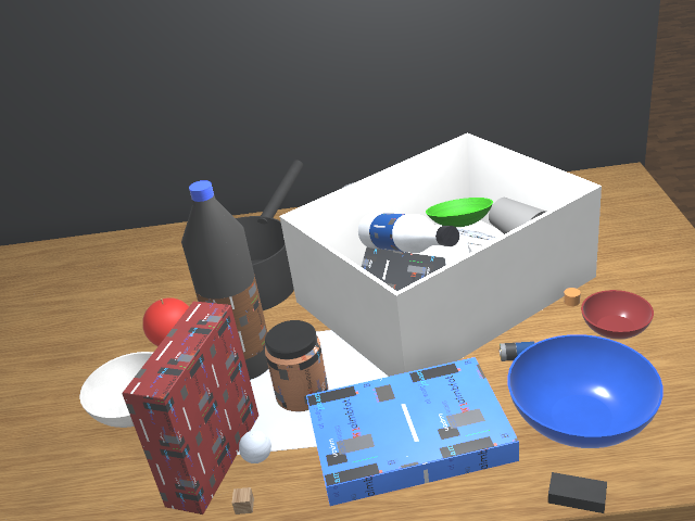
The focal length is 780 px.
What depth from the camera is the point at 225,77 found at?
1.459 meters

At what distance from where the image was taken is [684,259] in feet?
4.248

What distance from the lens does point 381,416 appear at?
40.51 inches

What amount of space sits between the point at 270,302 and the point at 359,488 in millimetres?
445

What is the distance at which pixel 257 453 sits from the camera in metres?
1.011

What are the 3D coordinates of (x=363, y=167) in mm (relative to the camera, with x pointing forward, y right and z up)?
(1573, 32, 187)

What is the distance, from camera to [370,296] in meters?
1.086

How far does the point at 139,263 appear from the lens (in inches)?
59.14

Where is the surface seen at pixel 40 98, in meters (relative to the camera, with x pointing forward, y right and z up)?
(1.464, -0.576, 0.305)

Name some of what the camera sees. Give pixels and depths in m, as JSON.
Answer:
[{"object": "jar", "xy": [294, 364], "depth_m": 1.051}, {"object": "battery", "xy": [513, 350], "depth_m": 1.126}, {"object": "block", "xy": [242, 500], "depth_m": 0.958}, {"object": "box", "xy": [193, 406], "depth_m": 0.931}]

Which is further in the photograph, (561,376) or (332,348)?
(332,348)

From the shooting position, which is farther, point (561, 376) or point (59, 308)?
point (59, 308)

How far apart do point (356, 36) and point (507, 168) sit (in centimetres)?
37.1

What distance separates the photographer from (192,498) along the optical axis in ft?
3.150

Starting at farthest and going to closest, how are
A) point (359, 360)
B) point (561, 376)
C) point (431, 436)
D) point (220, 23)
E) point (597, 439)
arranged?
1. point (220, 23)
2. point (359, 360)
3. point (561, 376)
4. point (431, 436)
5. point (597, 439)

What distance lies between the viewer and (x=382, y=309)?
1.072m

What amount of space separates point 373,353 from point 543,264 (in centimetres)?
29.3

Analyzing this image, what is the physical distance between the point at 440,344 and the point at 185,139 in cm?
70.3
